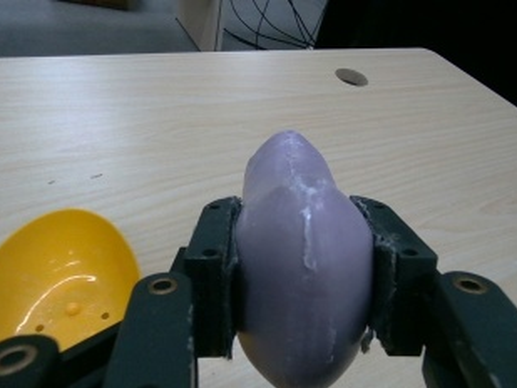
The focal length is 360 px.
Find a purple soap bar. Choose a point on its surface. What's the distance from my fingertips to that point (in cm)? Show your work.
Where the fingertips would meet: pixel (295, 224), depth ≈ 11.4 cm
Purple soap bar: pixel (302, 231), depth ≈ 7.3 cm
Ahead = object depth − fingertip depth = 7.3 − 11.4 = -4.1 cm
Right of the fingertips ≈ -0.2 cm
Down from the fingertips ≈ -0.1 cm
Total distance = √(ahead² + right² + down²) = √((-4.1)² + (-0.2)² + (-0.1)²) = 4.1 cm
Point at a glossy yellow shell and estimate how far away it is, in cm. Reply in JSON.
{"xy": [56, 280], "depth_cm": 21.1}
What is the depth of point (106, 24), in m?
2.203
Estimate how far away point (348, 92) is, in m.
0.494
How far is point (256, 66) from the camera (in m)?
0.488
